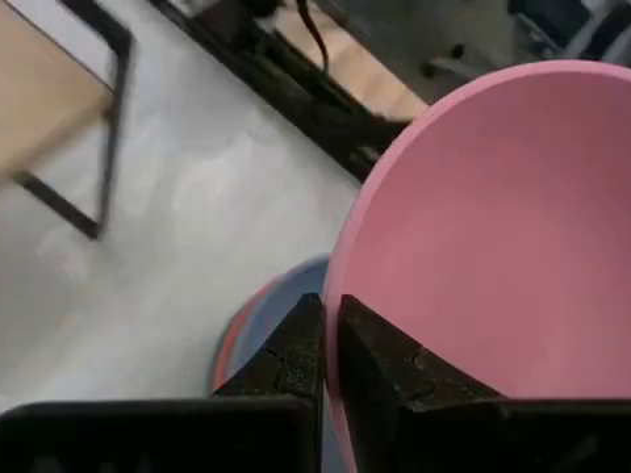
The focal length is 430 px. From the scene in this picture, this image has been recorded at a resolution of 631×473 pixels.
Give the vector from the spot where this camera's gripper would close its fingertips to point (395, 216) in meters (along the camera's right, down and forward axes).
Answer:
(0.020, -0.026, 0.016)

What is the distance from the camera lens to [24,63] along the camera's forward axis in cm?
15.1

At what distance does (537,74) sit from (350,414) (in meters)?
0.10

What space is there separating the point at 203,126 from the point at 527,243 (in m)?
0.31

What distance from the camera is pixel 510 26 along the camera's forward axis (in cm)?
224.9

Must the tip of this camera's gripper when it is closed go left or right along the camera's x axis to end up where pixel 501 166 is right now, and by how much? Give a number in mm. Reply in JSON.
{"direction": "right", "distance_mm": 55}

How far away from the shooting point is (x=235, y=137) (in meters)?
0.39

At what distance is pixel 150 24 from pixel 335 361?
413 mm

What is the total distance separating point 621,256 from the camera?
150 millimetres

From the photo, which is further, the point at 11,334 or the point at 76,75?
the point at 11,334

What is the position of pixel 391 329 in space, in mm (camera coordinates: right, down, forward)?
(15, 18, 84)

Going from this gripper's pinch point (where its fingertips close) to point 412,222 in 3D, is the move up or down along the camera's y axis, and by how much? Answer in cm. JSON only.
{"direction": "up", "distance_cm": 2.4}

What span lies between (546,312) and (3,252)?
301 mm

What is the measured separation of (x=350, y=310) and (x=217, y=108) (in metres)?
0.35

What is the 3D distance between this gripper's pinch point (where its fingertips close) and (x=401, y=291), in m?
0.03

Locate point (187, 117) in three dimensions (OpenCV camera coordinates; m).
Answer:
(-0.115, -0.106, 0.375)

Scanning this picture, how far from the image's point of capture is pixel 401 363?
0.07m

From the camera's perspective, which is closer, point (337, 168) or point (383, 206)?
point (383, 206)

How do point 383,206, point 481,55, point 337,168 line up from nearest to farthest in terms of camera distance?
1. point 383,206
2. point 337,168
3. point 481,55

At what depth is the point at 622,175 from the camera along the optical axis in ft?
0.47

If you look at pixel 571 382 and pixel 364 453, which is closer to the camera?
pixel 364 453

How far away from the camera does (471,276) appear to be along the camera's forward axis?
0.14 metres

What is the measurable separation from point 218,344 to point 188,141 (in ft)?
0.58

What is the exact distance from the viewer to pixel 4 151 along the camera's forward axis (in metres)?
0.13

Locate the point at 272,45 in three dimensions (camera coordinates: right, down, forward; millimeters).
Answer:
(-42, -186, 412)

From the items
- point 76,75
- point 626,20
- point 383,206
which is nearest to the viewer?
point 383,206

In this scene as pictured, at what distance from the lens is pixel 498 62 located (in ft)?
7.60
